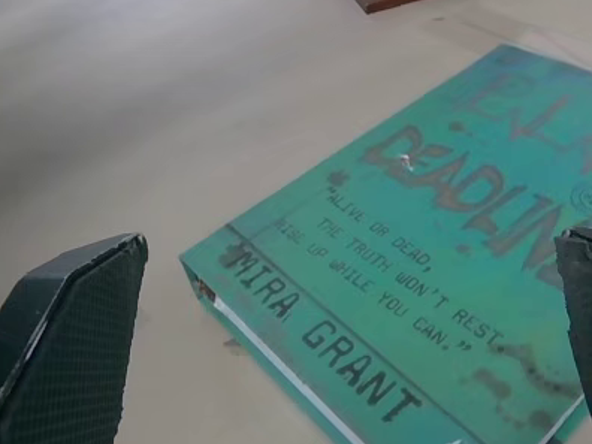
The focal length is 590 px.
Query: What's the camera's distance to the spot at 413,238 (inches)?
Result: 9.8 in
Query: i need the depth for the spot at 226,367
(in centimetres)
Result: 25.7 cm
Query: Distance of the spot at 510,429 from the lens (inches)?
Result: 7.3 in
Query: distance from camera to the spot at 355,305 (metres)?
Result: 0.231 m
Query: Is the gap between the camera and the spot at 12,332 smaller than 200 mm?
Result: Yes
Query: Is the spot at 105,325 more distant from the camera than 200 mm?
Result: No
